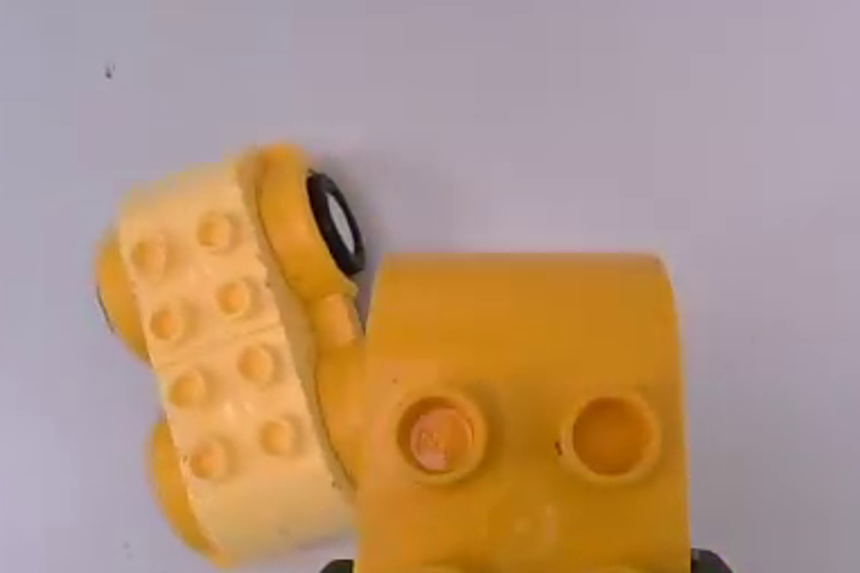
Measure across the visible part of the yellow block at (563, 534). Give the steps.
Physical span ~ 3.0 cm
Edges: (360, 534), (687, 534)
Apparent span = 687 - 360 = 327 px
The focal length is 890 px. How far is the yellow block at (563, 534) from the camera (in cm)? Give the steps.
Distance = focal length * physical span / apparent span = 890 * 3.0 / 327 = 8.2 cm
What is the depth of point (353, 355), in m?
0.205
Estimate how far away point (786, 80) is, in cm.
22.4
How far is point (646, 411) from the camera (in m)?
0.083
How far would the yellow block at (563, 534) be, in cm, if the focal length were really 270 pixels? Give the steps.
Distance = focal length * physical span / apparent span = 270 * 3.0 / 327 = 2.5 cm
